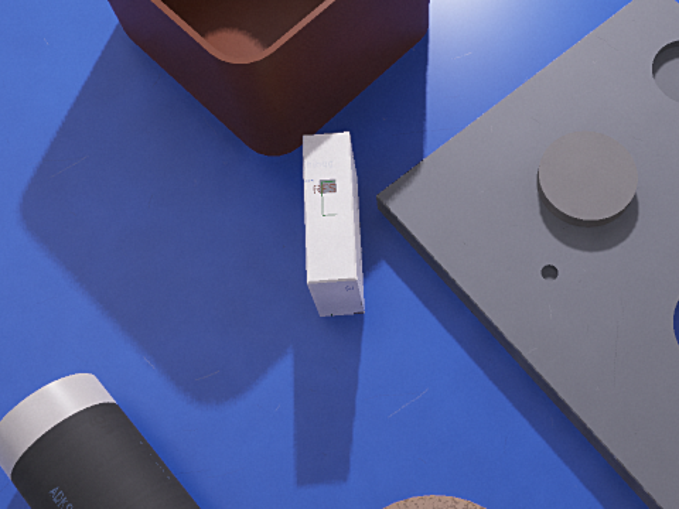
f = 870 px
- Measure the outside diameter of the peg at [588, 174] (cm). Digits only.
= 4
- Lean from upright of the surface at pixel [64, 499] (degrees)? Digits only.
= 70
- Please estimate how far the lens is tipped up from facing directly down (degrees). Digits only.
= 22
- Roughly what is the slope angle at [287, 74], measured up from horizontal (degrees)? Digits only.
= 90
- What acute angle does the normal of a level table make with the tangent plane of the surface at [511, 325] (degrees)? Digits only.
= 90
